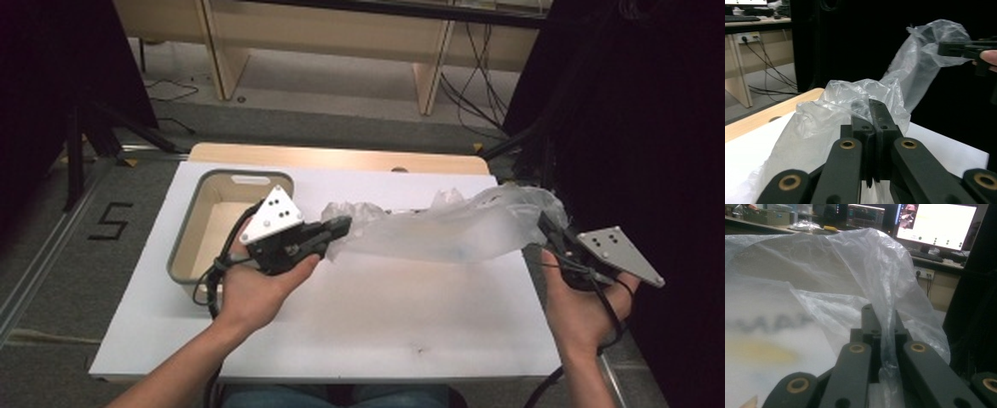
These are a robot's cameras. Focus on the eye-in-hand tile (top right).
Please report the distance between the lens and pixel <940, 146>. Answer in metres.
I'd estimate 0.482 metres.

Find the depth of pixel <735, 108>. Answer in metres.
It's roughly 1.703 metres from the lens.

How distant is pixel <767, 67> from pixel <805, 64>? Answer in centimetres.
About 42.4 centimetres.

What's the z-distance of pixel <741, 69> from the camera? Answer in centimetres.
151.2 centimetres, roughly.

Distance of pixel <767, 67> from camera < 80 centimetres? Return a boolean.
False

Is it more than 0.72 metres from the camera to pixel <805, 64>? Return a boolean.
True

